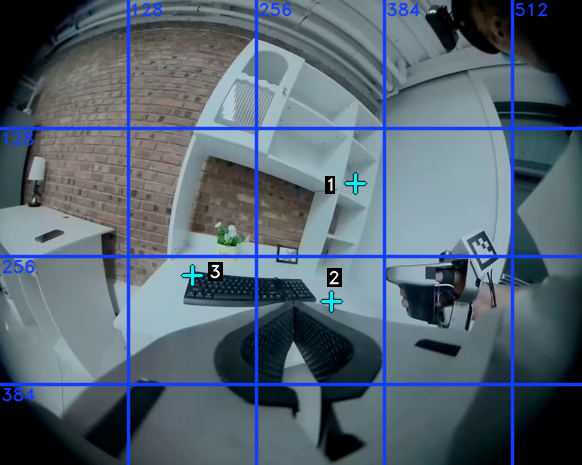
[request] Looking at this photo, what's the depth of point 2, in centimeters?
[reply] 53.9 cm from the camera.
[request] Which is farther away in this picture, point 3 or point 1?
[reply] I'd go with point 1.
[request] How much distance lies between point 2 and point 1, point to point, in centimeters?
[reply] Just about 82.0 cm.
